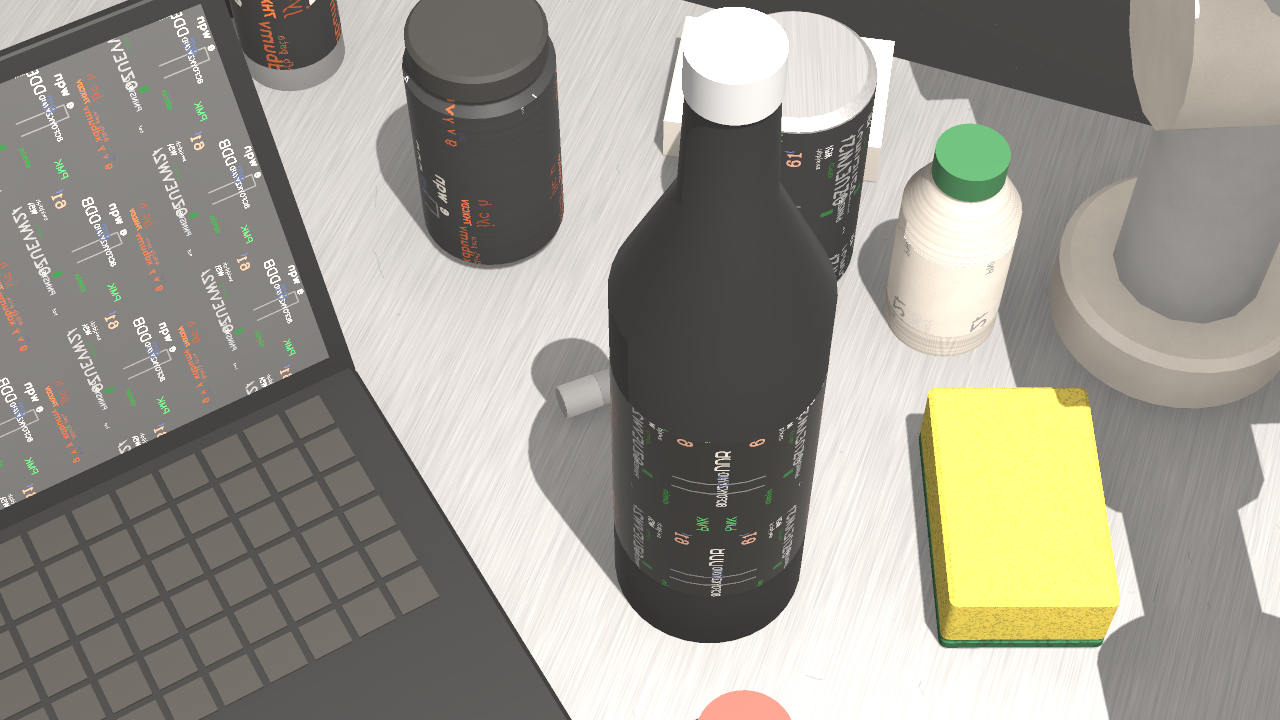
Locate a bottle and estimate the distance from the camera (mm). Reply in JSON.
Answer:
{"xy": [953, 244], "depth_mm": 799}

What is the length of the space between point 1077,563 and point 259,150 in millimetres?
358

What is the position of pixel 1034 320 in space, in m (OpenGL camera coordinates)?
(0.174, 0.017, -0.872)

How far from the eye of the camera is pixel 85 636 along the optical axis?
773 mm

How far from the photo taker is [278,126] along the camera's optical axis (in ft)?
3.075

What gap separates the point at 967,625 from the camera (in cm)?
76.5

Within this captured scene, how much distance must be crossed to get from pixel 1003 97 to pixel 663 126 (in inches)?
6.64

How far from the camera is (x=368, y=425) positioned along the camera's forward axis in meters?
0.828

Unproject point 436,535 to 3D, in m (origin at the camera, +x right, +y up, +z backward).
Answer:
(-0.082, -0.071, -0.798)

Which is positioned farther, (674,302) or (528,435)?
(528,435)

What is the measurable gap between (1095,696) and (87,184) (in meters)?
0.436

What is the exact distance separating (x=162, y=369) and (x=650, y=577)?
0.218 m

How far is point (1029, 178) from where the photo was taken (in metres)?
0.918

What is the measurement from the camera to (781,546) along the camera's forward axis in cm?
73.8

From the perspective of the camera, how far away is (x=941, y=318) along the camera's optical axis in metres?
0.838

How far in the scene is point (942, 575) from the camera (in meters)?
0.772

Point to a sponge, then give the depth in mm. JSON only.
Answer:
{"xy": [1016, 518], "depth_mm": 772}

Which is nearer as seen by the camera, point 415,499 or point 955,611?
point 955,611

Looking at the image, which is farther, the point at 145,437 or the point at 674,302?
the point at 145,437
